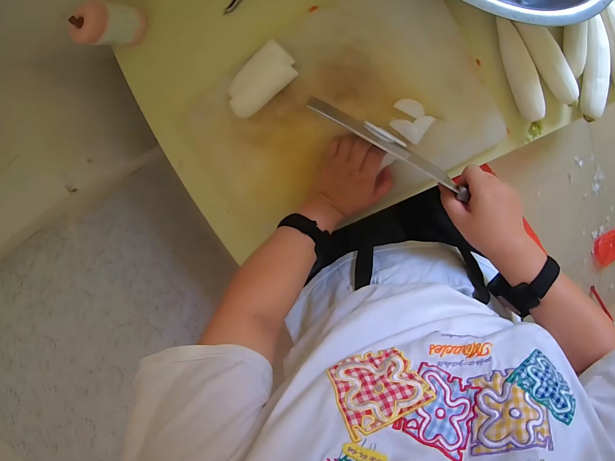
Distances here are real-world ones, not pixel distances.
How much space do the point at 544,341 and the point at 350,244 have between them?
32.5cm

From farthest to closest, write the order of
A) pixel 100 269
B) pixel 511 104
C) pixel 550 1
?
pixel 100 269 → pixel 511 104 → pixel 550 1

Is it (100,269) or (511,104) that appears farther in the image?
(100,269)

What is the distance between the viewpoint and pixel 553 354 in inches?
9.09

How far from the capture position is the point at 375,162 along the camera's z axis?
412 millimetres

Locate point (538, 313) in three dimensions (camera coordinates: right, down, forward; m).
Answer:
(0.270, 0.108, 0.304)

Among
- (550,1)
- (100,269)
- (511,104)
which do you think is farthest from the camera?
(100,269)

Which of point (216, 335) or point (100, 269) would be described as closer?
point (216, 335)

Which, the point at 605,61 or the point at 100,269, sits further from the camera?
the point at 100,269

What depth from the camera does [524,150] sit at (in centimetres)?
109.6

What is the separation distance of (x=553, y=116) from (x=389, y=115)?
0.28 m

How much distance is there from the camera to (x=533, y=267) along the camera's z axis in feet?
0.99

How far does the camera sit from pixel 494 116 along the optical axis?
1.322 ft

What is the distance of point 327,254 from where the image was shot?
0.53 metres

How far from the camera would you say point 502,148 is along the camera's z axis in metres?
0.43

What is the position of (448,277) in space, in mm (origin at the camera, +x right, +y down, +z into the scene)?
(176, 63, 377)

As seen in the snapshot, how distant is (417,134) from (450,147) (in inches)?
2.25

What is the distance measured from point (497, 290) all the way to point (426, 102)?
0.28m

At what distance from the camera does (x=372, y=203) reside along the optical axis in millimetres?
458

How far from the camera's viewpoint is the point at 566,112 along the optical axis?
0.38 m

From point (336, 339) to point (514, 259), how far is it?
22.6 centimetres

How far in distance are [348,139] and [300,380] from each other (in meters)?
0.31

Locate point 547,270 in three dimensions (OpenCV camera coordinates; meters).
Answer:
(0.275, 0.054, 0.298)
